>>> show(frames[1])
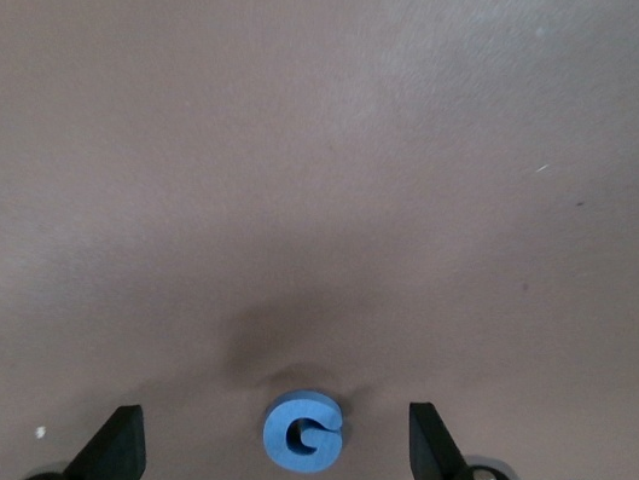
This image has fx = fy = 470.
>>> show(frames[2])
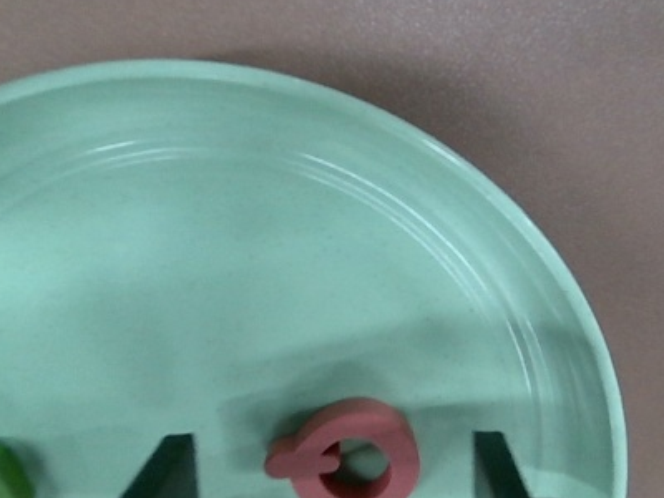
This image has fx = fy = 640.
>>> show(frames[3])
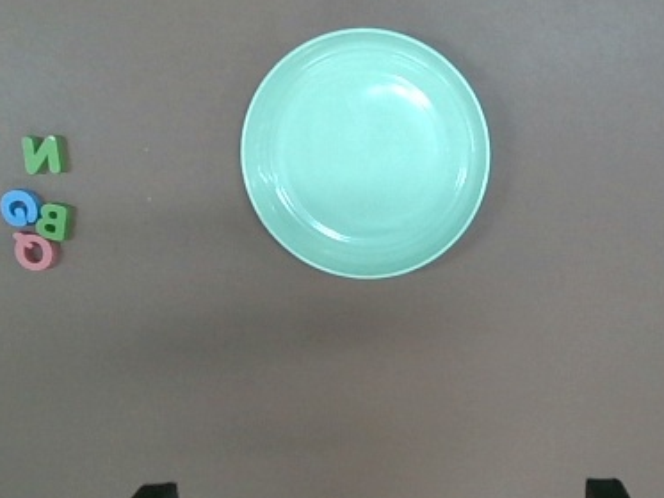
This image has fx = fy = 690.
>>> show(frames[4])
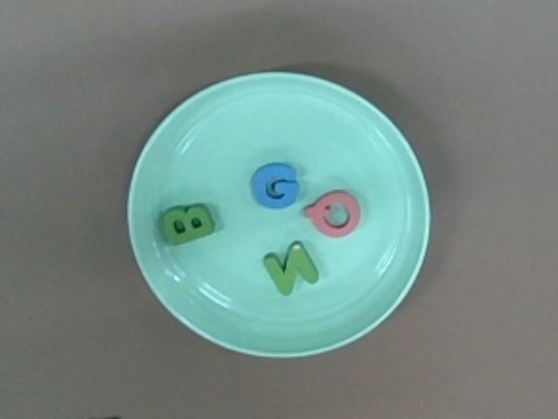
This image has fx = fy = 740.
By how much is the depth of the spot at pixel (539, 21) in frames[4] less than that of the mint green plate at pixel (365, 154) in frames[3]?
11.1 centimetres
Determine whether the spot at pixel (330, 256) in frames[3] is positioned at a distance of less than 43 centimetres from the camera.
no
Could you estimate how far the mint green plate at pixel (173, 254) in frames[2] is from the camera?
approximately 15.6 centimetres
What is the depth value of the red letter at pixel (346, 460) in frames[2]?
approximately 17.0 centimetres
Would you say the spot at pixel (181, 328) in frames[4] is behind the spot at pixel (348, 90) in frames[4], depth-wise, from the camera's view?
yes
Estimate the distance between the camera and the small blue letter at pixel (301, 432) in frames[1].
approximately 18.4 centimetres
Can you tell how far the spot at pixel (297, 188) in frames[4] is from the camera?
approximately 50.2 centimetres
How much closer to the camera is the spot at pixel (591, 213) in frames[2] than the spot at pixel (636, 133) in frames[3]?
37.8 centimetres
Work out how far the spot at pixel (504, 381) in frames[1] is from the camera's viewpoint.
approximately 18.5 centimetres
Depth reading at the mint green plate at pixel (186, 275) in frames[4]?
approximately 53.0 centimetres
